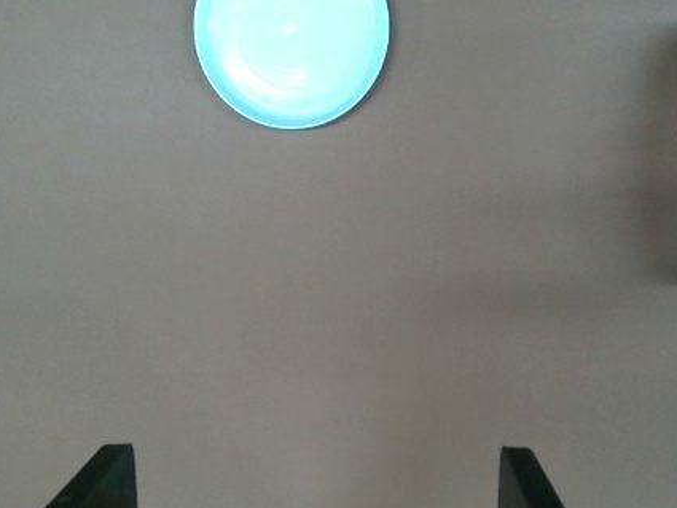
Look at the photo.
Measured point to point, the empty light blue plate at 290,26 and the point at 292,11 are 1.3 cm apart.
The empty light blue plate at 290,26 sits 59.0 cm from the camera.
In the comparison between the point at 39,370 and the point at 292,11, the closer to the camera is the point at 292,11.
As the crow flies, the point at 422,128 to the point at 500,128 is 7.6 cm.
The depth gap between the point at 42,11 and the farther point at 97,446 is 9.3 cm.
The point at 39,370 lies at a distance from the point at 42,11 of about 37.6 cm.
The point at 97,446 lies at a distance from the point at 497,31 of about 61.5 cm.
